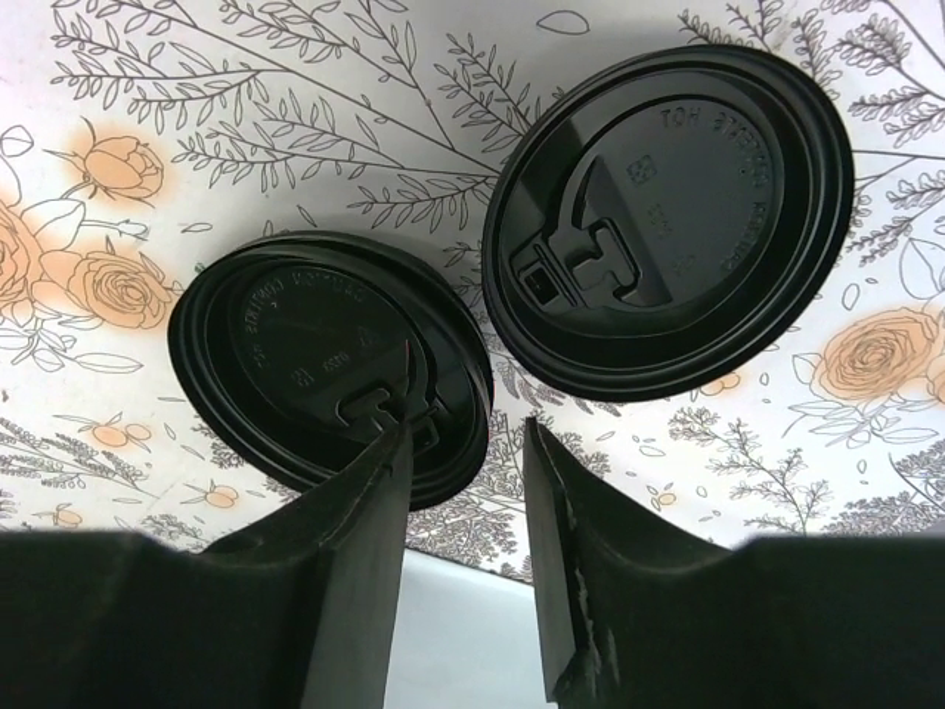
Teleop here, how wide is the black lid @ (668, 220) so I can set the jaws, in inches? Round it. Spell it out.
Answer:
four inches
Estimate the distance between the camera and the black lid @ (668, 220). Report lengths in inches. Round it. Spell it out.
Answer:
six inches
